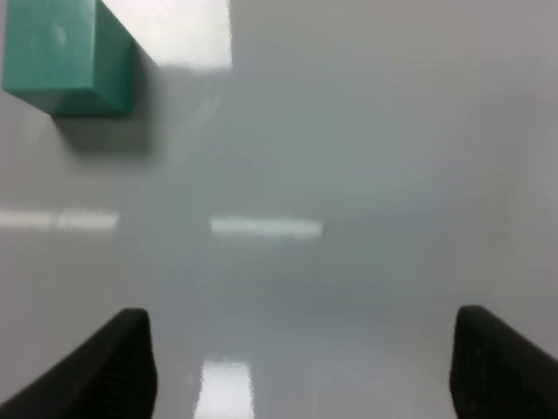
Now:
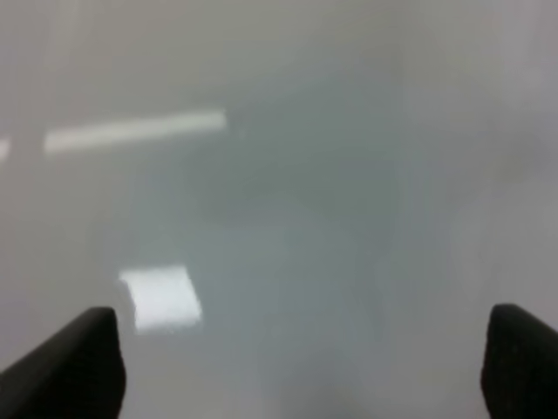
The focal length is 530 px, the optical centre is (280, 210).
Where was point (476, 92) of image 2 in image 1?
out of view
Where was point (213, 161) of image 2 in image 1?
[345, 187]
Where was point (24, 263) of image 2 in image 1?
[162, 254]
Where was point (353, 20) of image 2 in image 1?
[495, 76]
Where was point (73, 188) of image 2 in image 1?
[219, 193]
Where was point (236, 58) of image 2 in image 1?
[382, 97]
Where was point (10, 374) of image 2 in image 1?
on the gripper
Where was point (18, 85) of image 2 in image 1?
[196, 99]
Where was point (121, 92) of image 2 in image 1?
[277, 115]
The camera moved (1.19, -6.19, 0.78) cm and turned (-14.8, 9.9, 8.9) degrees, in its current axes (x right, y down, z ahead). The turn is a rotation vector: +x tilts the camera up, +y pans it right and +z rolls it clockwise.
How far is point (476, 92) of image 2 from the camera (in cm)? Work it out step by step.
In image 1: out of view, so can't triangulate
Estimated depth ≈ 26.3 cm
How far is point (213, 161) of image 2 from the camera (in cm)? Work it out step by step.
In image 1: (345, 187)
Lens distortion: small
Corrected for the turn = (345, 187) rotated by (14.8, -9.9, -8.9) degrees = (238, 43)
Shift in y = 43 - 161 = -118 px
Pixels from centre = 43 - 210 = -167 px
Depth = (focal length · move down - pixels from centre · move ahead) / shift = (530 · (-6.19) - (-167) · 0.78) / (-118) = (-3280.7 - (-130.26)) / (-118) = -3150.44 / (-118) = 26.7 cm
